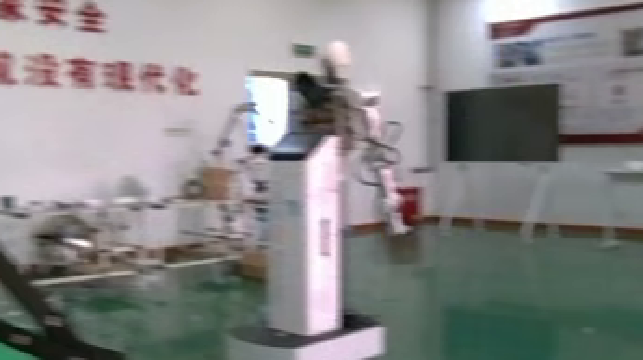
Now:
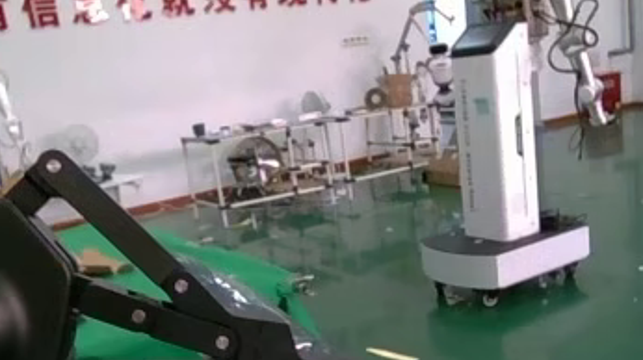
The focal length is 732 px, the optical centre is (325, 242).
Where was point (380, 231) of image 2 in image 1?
[186, 319]
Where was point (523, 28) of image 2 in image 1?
[333, 141]
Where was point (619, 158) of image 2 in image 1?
[417, 266]
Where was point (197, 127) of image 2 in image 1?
[5, 199]
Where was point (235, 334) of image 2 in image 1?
[90, 358]
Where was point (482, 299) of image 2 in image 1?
out of view
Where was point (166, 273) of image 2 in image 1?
[37, 311]
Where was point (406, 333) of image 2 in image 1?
out of view
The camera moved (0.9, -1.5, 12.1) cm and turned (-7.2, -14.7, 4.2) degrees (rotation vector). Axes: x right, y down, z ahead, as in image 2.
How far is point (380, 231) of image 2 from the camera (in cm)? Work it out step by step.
Same point in image 1: (186, 319)
Lens distortion: small
Corrected for the turn = (186, 319) rotated by (7.2, 14.7, -4.2) degrees = (378, 229)
Shift in x = 378 − 380 = -2 px, too small to triangulate
Depth ≈ 510.4 cm
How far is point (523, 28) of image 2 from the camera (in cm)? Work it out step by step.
Same point in image 1: (333, 141)
Lens distortion: small
Corrected for the turn = (333, 141) rotated by (7.2, 14.7, -4.2) degrees = (517, 32)
Shift in x = 517 − 523 = -6 px, too small to triangulate
Depth ≈ 308.3 cm
